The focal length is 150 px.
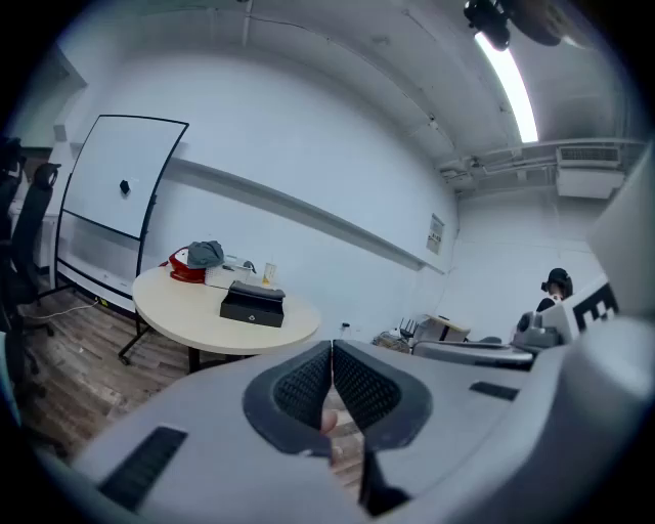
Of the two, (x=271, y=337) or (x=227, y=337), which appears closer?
(x=227, y=337)

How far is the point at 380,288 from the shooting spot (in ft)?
5.94

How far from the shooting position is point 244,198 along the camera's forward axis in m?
1.15

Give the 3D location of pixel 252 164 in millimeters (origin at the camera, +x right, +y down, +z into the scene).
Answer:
(-604, -770, 1019)

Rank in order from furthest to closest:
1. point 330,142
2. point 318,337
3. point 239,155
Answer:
point 318,337 → point 330,142 → point 239,155

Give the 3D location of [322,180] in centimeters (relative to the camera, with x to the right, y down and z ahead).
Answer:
(-5.8, -72.4, 127.2)

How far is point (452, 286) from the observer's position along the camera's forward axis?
209.6 centimetres

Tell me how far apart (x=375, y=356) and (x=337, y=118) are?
1941mm

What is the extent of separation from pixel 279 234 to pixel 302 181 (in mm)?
495

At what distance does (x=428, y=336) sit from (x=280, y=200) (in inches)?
105.52

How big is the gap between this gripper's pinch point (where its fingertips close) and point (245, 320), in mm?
516

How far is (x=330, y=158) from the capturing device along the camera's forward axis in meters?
1.27

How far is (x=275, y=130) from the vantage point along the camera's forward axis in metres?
1.05

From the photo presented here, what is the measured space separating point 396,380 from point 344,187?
151.1 centimetres

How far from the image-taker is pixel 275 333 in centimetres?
50.5

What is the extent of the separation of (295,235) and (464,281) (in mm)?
2537

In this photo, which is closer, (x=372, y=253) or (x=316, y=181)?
(x=316, y=181)

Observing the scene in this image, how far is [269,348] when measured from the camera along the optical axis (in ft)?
1.36

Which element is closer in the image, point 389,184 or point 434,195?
point 389,184

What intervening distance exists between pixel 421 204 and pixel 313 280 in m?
1.73

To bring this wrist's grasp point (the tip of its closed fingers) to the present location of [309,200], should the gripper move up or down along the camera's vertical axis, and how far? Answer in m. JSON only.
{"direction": "up", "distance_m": 0.579}

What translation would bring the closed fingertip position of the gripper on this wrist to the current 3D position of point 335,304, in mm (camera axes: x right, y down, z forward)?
(52, 387, 1468)

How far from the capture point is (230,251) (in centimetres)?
114.9

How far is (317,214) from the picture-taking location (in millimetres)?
1420

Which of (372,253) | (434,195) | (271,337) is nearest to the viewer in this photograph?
(271,337)

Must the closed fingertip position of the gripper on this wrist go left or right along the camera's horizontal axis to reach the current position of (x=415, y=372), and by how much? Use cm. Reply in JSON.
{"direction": "right", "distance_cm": 3.2}

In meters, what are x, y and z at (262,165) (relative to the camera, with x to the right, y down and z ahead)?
(-0.530, -0.772, 1.052)
